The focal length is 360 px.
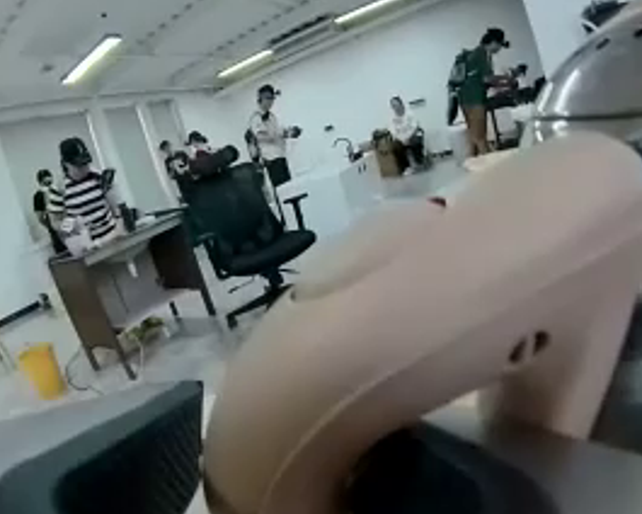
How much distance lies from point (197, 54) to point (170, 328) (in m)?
3.802

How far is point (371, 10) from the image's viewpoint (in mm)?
4418

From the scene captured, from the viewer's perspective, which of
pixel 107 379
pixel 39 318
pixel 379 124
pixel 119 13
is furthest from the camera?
pixel 379 124

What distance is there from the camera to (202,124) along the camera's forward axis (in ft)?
15.196

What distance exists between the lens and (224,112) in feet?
15.711

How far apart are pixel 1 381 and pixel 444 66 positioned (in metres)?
6.087

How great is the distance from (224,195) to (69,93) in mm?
3794

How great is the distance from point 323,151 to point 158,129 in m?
2.352

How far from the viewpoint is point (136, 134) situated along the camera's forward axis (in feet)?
15.001

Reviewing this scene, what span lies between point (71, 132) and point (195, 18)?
8.073 feet

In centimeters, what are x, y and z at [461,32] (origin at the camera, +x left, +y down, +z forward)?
(-203.3, -301.3, 441.8)

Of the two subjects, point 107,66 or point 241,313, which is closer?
point 241,313

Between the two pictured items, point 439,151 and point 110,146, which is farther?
point 439,151

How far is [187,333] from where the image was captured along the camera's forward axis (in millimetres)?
2432

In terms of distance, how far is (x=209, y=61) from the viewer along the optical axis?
14.322ft

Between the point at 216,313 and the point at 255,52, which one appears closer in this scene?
the point at 216,313

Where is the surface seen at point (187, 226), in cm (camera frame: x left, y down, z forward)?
(88.1, -19.1, 231.4)

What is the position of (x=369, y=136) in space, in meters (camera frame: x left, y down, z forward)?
(-0.717, -1.690, 5.048)

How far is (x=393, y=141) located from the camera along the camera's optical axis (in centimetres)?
505.6

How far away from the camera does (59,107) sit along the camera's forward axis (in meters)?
4.064

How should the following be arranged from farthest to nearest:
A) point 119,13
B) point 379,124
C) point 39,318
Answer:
point 379,124
point 39,318
point 119,13

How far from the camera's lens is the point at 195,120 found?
456.3 centimetres

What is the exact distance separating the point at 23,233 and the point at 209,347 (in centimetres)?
362.0
